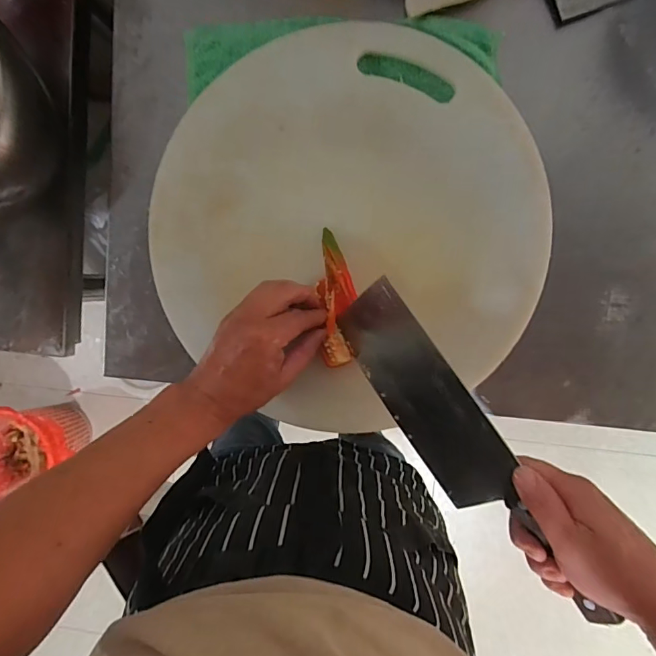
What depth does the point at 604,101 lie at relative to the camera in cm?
41.4

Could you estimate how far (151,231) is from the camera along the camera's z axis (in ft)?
1.45

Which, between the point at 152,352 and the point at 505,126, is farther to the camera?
the point at 152,352

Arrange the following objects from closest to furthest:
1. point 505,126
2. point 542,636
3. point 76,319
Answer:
point 505,126 < point 76,319 < point 542,636

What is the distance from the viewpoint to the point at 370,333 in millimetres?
403

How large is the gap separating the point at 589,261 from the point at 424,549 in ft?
1.04

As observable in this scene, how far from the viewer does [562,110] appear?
416 mm

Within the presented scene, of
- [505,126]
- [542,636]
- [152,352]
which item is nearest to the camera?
[505,126]

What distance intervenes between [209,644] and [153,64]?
49.2 centimetres

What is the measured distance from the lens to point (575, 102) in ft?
1.37

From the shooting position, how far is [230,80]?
1.363 ft

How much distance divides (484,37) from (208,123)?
0.866ft

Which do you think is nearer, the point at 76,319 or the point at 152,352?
the point at 152,352

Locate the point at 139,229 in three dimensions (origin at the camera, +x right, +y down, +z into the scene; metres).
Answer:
(-0.196, -0.102, 0.471)

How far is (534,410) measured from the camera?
0.45m

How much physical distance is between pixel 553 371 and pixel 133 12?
1.776ft

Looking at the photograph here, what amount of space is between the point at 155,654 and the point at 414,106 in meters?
0.47

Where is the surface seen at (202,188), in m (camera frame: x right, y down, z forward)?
(-0.120, -0.134, 0.434)

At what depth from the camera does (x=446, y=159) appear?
1.392 ft

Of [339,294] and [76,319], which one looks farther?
[76,319]

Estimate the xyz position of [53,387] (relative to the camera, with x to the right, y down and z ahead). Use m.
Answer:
(-0.853, 0.185, 1.413)

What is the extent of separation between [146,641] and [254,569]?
77 millimetres

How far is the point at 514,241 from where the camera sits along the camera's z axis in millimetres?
414
